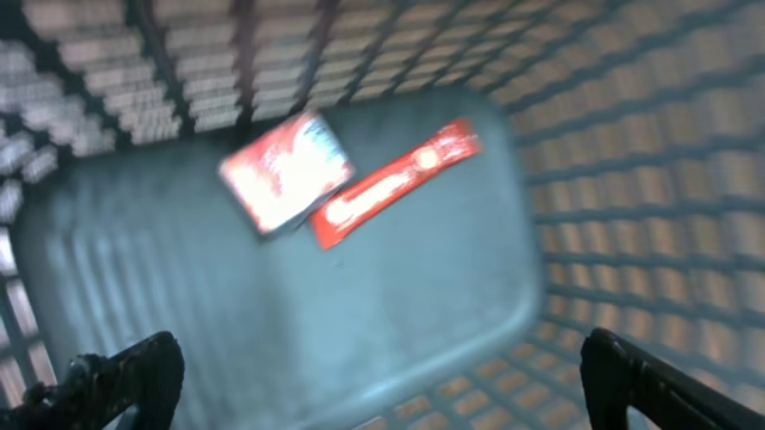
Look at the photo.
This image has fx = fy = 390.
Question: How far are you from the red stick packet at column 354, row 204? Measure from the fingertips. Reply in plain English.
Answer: 19.9 centimetres from the fingertips.

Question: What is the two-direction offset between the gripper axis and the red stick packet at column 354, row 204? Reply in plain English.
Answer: Shift 2.2 centimetres to the left and 4.7 centimetres down.

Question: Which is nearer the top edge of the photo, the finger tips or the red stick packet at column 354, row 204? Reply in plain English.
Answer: The red stick packet at column 354, row 204 is closer to the top edge than the finger tips.

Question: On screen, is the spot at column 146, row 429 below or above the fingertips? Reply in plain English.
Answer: In the camera image, the spot at column 146, row 429 is below the fingertips.

